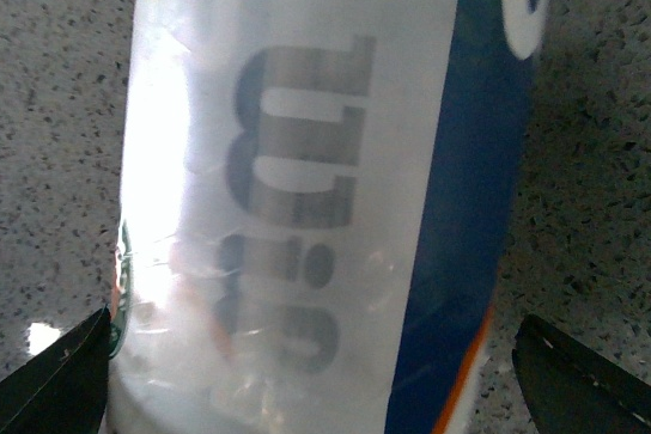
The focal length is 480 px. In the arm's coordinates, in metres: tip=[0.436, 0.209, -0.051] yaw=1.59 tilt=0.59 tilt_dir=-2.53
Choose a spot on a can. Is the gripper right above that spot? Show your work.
Can: at (330, 75)
Where the gripper would land: (305, 325)
Offset right in the image ≈ 0.012 m
Offset up in the image ≈ 0.044 m
Image right, in the arm's axes = (cos(yaw), sin(yaw)) = (cos(1.59), sin(1.59)) = (-0.019, 1.000)
Image up, in the arm's axes = (-sin(yaw), cos(yaw)) = (-1.000, -0.019)
Move = offset right * image right + offset up * image up = 0.012 * (-0.019, 1.000) + 0.044 * (-1.000, -0.019) = (-0.044, 0.011) m
Target = tip + move = (0.436, 0.209) + (-0.044, 0.011) = (0.392, 0.220) m
Distance to move = sqrt((-0.044)^2 + 0.011^2) = 0.045 m
Lined up (within 0.02 m)? 0.045 >= 0.02, so no
